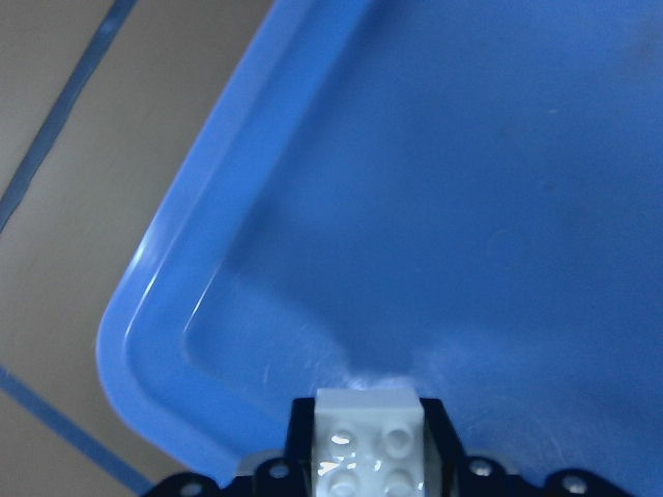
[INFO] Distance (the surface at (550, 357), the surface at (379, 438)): 10.0 centimeters
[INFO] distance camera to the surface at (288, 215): 21.7 centimeters
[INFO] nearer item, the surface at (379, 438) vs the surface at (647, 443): the surface at (379, 438)
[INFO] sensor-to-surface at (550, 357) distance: 20.1 centimeters
